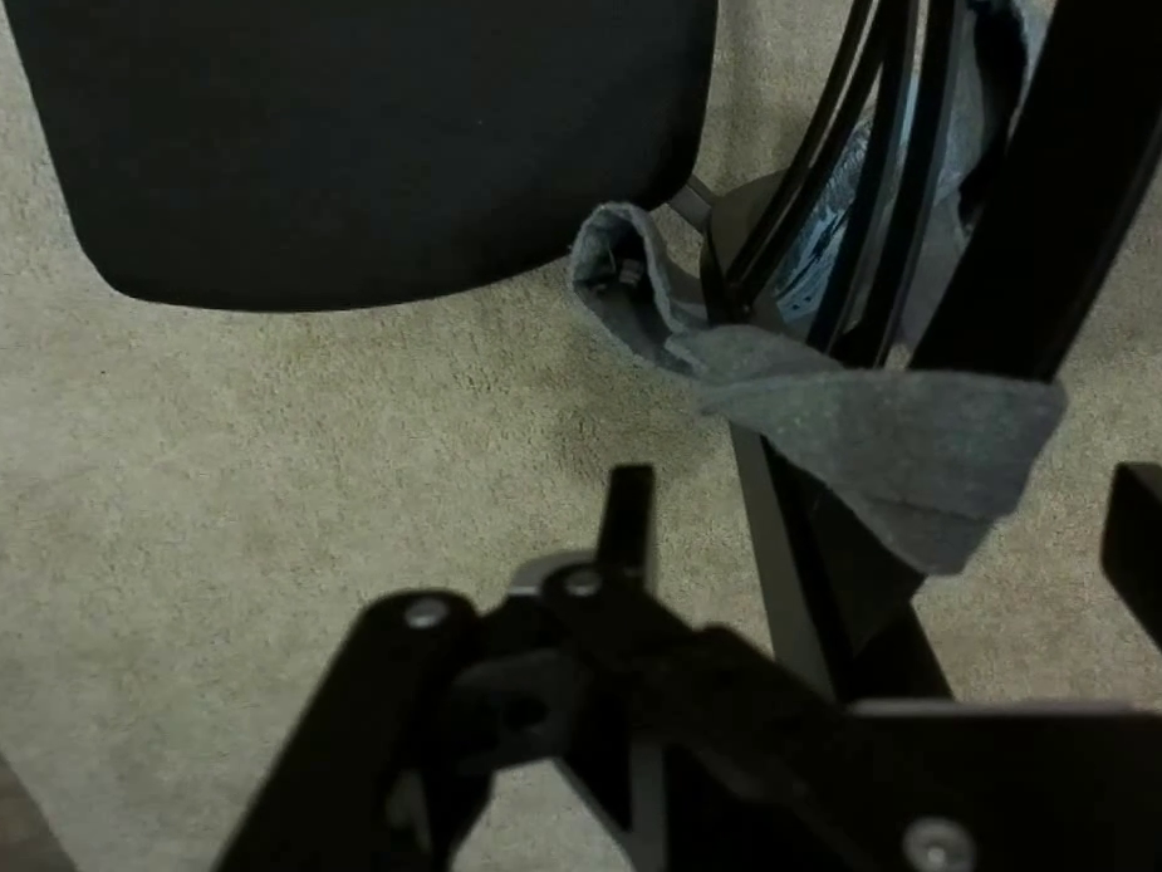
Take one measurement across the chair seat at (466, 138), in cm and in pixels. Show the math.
Real span ≈ 42.2 cm
Opposite edges: (47, 138), (697, 138)
Span in pixels = 697 − 47 = 650 px
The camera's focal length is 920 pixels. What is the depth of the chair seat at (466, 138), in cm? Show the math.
Depth = focal length × real span ÷ span in pixels = 920 × 42.2 ÷ 650 = 59.7 cm
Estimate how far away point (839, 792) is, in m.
0.074
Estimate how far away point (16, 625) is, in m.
1.361
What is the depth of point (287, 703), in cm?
136.2
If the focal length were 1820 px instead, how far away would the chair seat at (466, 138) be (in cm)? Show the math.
Depth = focal length × real span ÷ span in pixels = 1820 × 42.2 ÷ 650 = 118.2 cm
